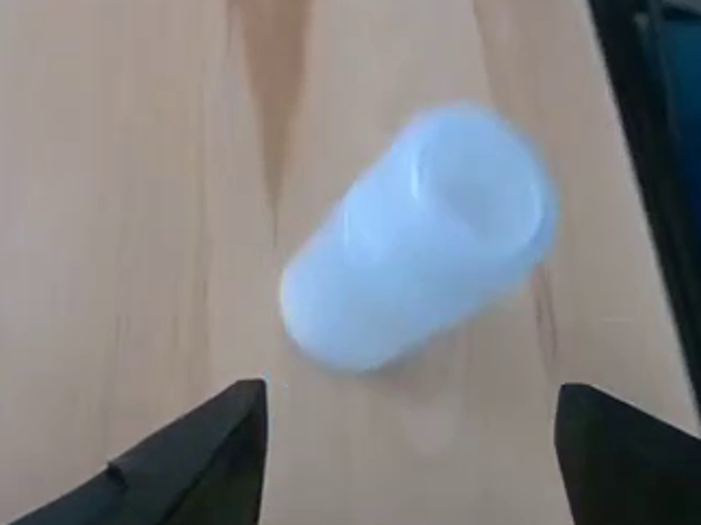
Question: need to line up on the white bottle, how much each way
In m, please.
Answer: 0.001 metres to the left, 0.024 metres up

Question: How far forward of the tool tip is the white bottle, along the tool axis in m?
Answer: 0.014 metres

